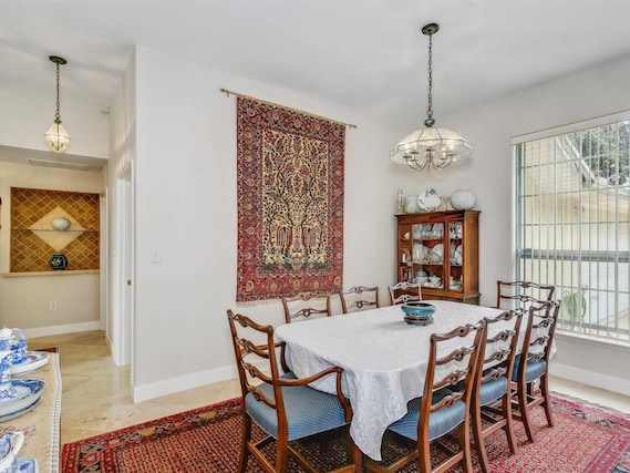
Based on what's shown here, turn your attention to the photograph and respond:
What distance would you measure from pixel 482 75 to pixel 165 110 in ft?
9.25

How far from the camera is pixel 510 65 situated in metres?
3.14

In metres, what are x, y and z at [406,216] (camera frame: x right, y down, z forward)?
(1.11, -0.24, 4.40)

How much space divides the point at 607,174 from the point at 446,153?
158cm

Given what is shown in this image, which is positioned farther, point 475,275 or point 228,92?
point 475,275

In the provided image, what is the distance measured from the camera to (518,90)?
3.63m

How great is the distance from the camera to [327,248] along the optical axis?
397 cm

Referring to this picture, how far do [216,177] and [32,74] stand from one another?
193cm

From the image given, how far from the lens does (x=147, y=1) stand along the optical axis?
2.37m

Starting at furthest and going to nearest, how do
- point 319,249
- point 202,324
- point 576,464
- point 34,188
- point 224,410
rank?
1. point 34,188
2. point 319,249
3. point 202,324
4. point 224,410
5. point 576,464

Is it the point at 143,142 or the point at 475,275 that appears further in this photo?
the point at 475,275

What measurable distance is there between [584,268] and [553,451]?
5.95 feet

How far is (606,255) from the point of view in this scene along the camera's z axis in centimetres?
313

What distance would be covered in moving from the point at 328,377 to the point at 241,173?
86.8 inches

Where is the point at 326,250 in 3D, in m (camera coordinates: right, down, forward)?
(0.12, 0.16, 3.96)

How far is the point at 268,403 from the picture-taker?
1.64 metres

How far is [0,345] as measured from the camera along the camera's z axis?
1477 millimetres

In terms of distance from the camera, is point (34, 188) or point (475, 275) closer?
point (475, 275)

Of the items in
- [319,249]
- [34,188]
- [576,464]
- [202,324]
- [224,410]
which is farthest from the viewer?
[34,188]

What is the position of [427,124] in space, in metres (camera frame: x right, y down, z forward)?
(0.79, -0.78, 2.55)

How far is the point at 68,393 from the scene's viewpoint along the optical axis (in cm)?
302

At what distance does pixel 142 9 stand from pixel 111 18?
268 mm

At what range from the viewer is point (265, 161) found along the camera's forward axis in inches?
139
